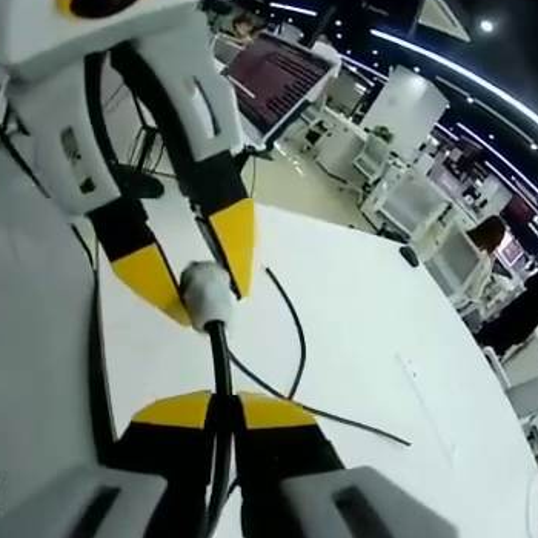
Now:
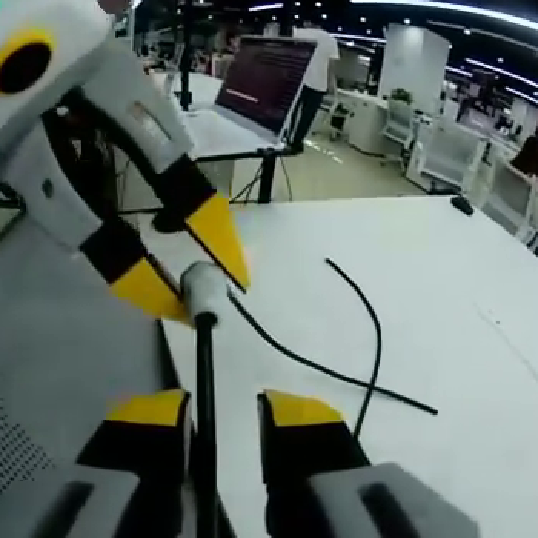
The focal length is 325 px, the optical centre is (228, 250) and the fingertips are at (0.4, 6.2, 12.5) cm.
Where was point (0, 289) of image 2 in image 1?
out of view
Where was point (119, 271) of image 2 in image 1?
[125, 251]
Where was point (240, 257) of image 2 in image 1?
[247, 267]
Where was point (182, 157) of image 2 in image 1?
[223, 151]
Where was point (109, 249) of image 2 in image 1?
[121, 227]
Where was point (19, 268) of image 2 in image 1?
out of view
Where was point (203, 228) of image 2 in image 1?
[224, 230]
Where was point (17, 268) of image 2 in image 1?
out of view
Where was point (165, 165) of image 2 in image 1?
[205, 154]
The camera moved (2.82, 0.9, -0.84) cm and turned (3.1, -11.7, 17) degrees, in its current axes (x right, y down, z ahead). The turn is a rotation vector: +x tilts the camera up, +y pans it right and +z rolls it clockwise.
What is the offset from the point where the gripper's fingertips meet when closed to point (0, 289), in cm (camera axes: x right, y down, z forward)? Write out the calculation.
Same point in image 1: out of view, so can't triangulate
Estimated depth ≈ 17.1 cm
Right of the camera ≈ -14.7 cm
Down from the camera ≈ 2.5 cm
Offset = (right, down, depth) - fingertips = (-14.7, 2.5, 17.1) - (0.4, 6.2, 12.5) = (-15.1, -3.7, 4.6) cm
Between the fingers? no
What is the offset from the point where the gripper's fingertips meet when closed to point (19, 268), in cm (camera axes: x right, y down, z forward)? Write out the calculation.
Same point in image 1: out of view, so can't triangulate
Estimated depth ≈ 20.0 cm
Right of the camera ≈ -15.2 cm
Down from the camera ≈ 1.3 cm
Offset = (right, down, depth) - fingertips = (-15.2, 1.3, 20.0) - (0.4, 6.2, 12.5) = (-15.6, -4.9, 7.5) cm
Between the fingers? no
